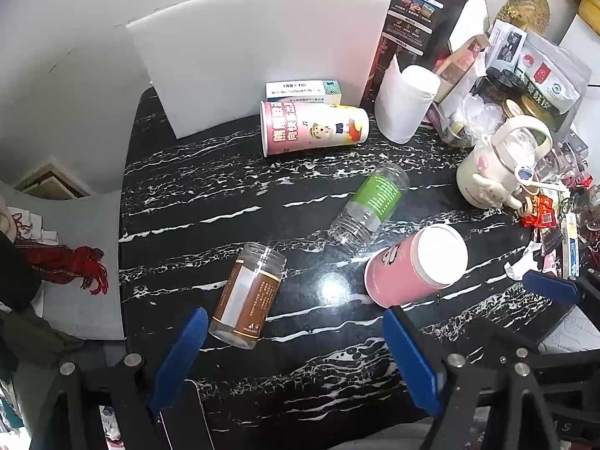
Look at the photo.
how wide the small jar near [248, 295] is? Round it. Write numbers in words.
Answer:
Six centimetres.
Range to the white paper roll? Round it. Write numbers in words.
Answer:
Thirty-one centimetres.
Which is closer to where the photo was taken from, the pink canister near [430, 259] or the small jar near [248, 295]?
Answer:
The pink canister.
